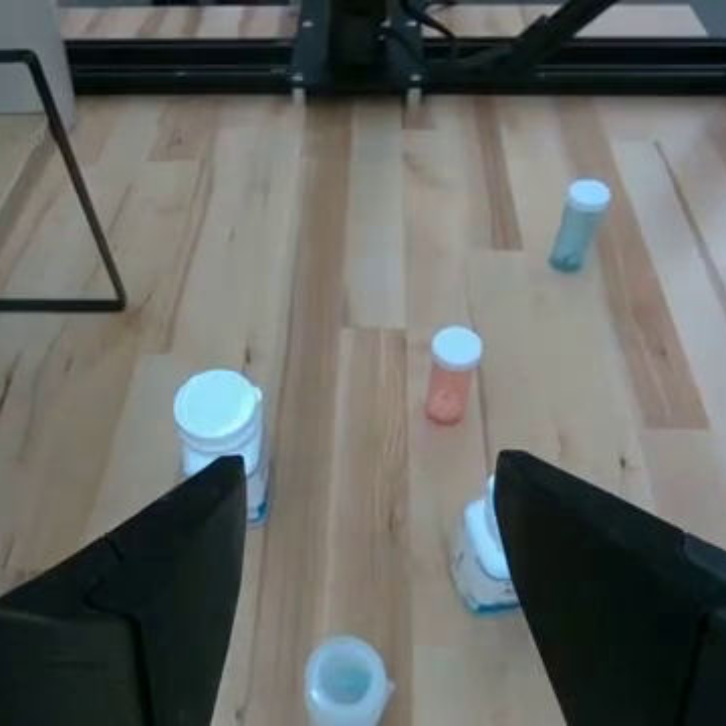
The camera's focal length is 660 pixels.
Is the reddish bottle at (456, 343) right or left of the gripper's fingertips from this viewpoint?
Options: right | left
right
Of the two objects the white bottle at (218, 400) and the blue-labelled bottle at (587, 192), which is at the greater distance from the gripper's fingertips?
Options: the blue-labelled bottle | the white bottle
the blue-labelled bottle
Which vertical direction in the image is the reddish bottle at (456, 343) from the blue-labelled bottle at (587, 192)? Answer up or down.
Options: up | down
down
Determine whether a 46 cm forward translation of the gripper moves the fingertips beyond the point level with the reddish bottle at (456, 343).
Options: Yes | No
Yes
